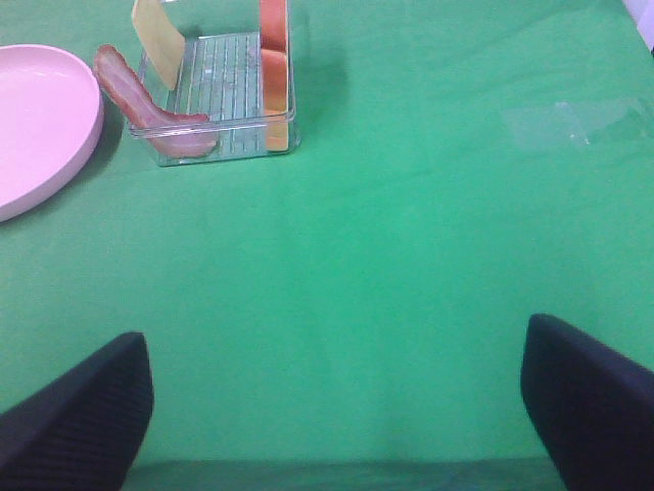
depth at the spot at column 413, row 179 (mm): 405
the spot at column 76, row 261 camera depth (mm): 388
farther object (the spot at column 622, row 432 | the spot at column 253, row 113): spot at column 253, row 113
